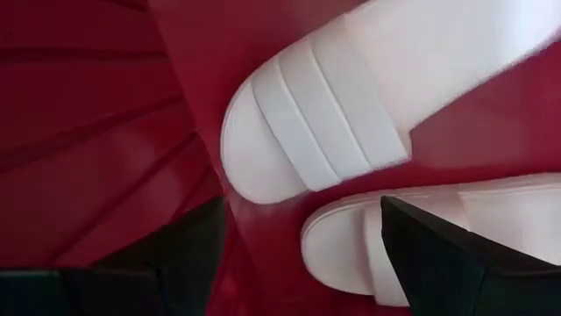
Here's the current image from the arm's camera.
<question>i need the depth for the spot at 216,204</question>
<answer>approx. 0.095 meters</answer>
<question>Tell me how far into the scene the spot at 475,251 sits, measured from the camera.</question>
<answer>approx. 0.065 meters</answer>
<question>From the camera's point of view, is the spot at 39,287 more than 0.063 meters away?</question>
<answer>no</answer>
<question>Tell me the distance between the spot at 97,279 and the spot at 39,287.</question>
<answer>approx. 0.007 meters</answer>
<question>What's the depth to the spot at 472,262?</question>
<answer>approx. 0.062 meters</answer>
